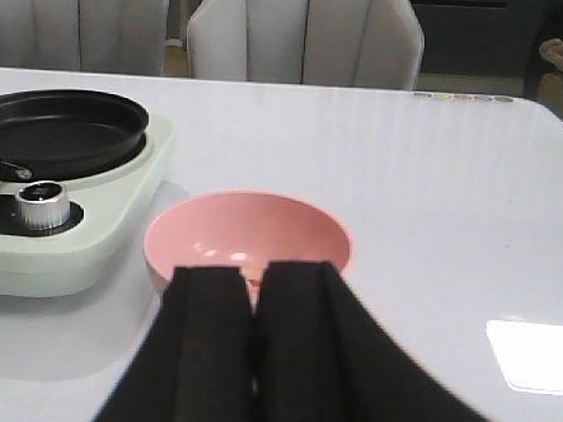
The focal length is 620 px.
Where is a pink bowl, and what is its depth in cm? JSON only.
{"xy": [247, 230], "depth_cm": 44.1}
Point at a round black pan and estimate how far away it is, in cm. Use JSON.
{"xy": [52, 135], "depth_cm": 54.9}
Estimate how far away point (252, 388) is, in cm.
7.9
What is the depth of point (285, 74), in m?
1.36
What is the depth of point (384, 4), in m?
1.25
